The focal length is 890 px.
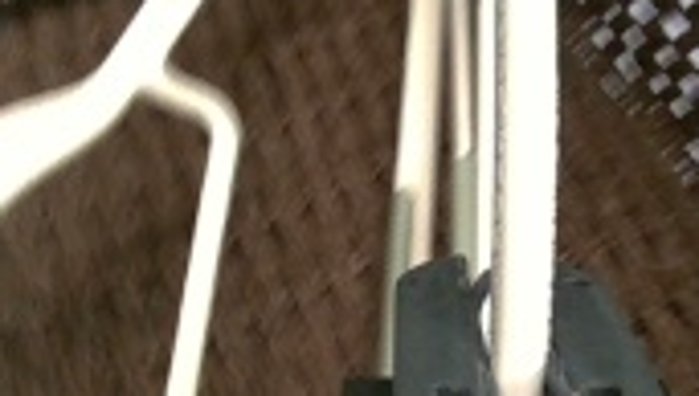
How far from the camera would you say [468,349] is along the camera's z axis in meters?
0.09

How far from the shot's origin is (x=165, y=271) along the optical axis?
24.6 cm

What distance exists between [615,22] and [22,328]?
192mm

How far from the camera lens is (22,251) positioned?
249 millimetres

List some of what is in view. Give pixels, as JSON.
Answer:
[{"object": "cream hanger", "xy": [517, 100]}]

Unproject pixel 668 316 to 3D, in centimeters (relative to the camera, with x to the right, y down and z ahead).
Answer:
(8.8, 3.3, 23.8)

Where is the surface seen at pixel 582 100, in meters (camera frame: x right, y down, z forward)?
(0.073, -0.030, 0.277)

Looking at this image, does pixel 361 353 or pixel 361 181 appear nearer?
pixel 361 353

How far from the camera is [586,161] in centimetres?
26.5

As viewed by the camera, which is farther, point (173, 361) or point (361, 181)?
point (361, 181)

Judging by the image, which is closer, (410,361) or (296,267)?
(410,361)

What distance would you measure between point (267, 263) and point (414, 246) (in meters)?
0.04

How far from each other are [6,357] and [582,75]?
0.19 metres

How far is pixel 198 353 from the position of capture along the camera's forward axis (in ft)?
0.76

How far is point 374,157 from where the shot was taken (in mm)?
265

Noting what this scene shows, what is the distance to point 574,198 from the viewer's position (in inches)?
10.15

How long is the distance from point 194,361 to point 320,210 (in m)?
0.06

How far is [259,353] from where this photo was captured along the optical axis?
0.766 feet
